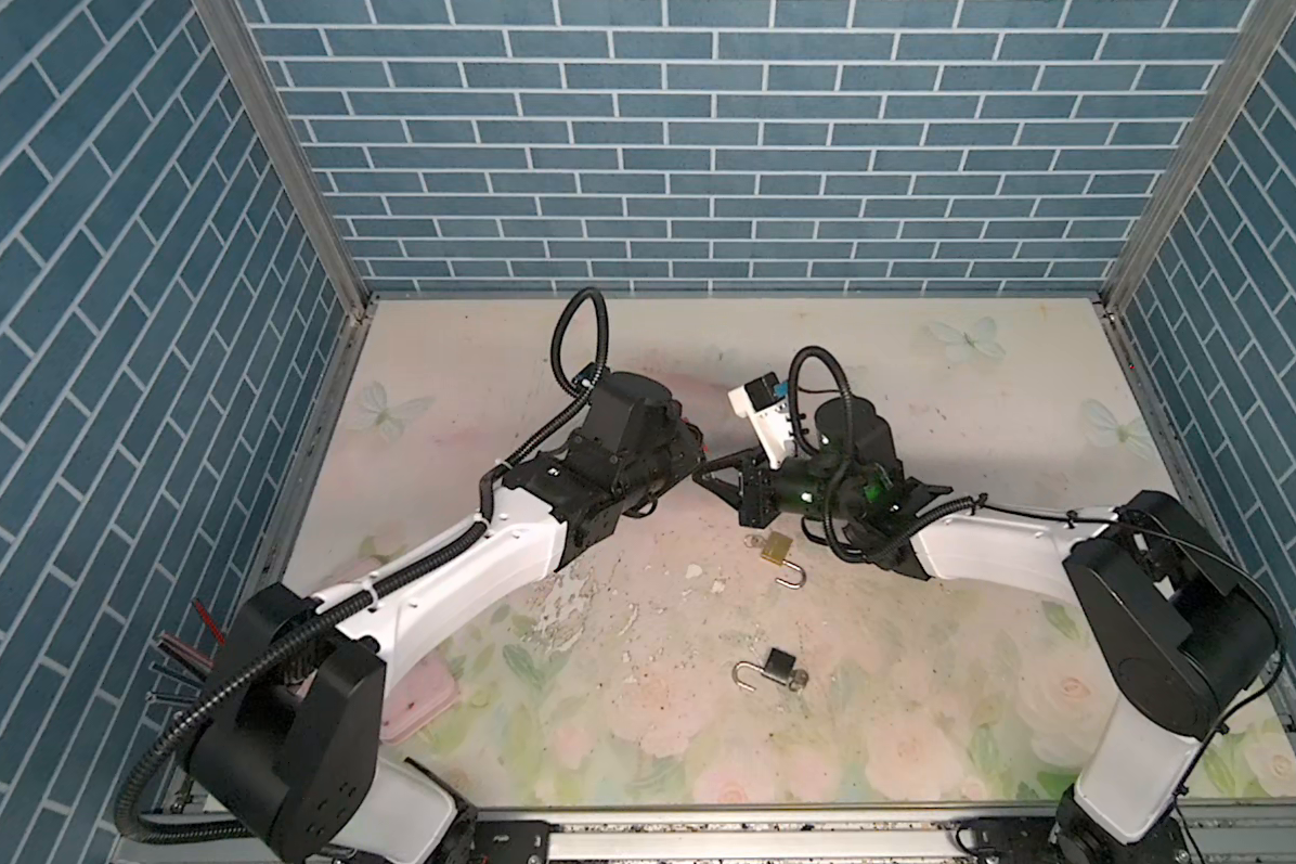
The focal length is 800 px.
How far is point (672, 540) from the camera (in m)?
0.977
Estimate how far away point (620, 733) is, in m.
0.830
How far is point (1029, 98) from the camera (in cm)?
101.0
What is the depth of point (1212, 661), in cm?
48.4
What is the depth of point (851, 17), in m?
0.932
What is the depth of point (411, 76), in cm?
99.0
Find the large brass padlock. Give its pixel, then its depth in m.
(776, 547), 0.961 m
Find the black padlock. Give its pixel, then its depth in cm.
(782, 667), 86.8 cm
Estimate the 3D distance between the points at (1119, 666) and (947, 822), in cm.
37.9
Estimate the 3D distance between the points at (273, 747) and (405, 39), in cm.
79.9
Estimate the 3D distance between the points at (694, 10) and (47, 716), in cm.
92.8
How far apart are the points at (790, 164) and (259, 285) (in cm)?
70.6
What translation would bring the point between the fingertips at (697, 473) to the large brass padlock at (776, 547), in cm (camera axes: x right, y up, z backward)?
9.4, -10.2, -9.1
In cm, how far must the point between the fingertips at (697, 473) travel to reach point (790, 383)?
16.3
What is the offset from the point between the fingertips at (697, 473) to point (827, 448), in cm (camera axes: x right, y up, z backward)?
12.2, 4.0, 13.4
